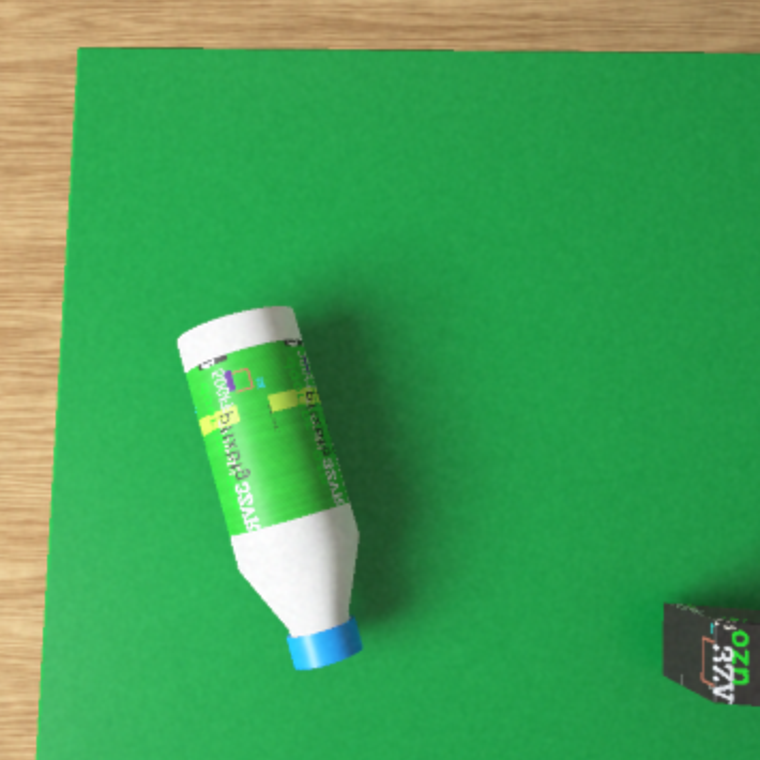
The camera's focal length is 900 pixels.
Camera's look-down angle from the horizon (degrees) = 82
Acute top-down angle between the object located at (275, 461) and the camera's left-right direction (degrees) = 73
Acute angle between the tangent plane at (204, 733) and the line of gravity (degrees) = 90
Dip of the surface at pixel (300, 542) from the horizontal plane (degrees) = 5
